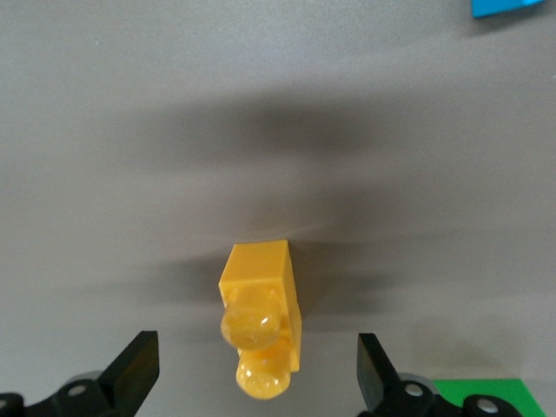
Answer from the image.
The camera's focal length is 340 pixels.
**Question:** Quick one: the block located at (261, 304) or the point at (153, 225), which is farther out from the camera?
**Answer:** The point at (153, 225)

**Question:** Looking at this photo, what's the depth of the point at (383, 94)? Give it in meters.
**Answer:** Roughly 0.152 meters

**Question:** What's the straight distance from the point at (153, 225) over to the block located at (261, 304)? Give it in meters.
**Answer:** Roughly 0.081 meters

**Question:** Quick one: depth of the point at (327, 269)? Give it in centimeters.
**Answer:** Roughly 19.4 centimeters

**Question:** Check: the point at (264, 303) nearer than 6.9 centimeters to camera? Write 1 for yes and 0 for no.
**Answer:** 0

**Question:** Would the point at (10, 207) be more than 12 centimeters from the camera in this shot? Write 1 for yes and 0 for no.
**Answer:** 1

